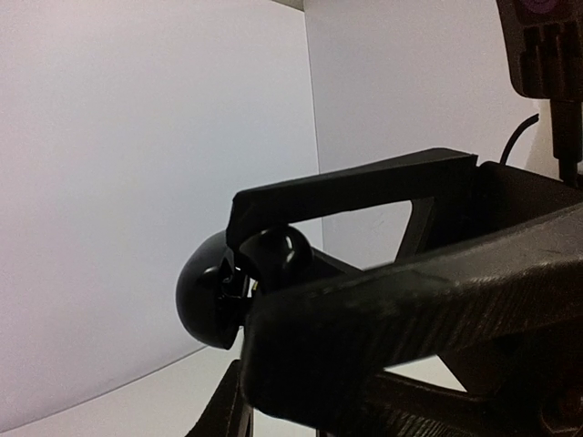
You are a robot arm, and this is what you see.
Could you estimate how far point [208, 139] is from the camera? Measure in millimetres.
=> 681 millimetres.
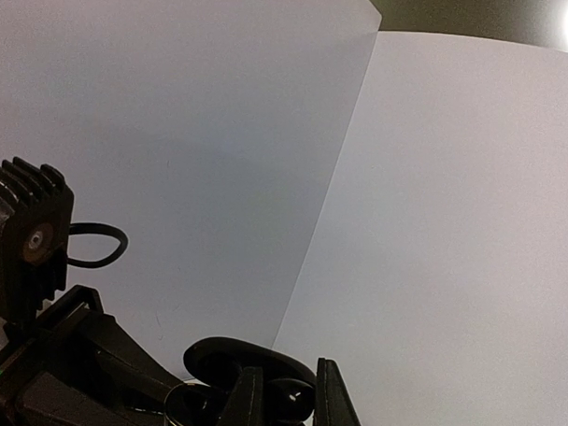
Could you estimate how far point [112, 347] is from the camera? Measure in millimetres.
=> 118 millimetres.
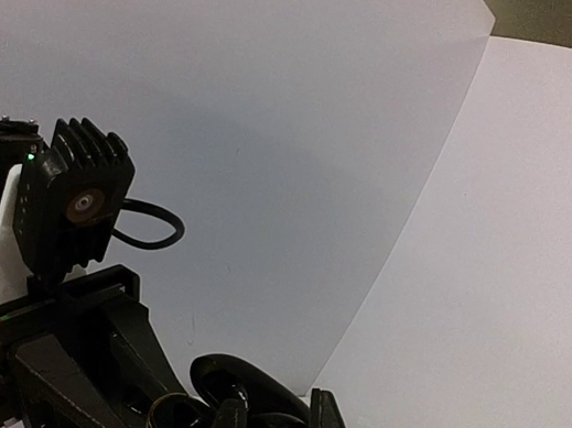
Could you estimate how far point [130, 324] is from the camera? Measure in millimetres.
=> 145 millimetres.
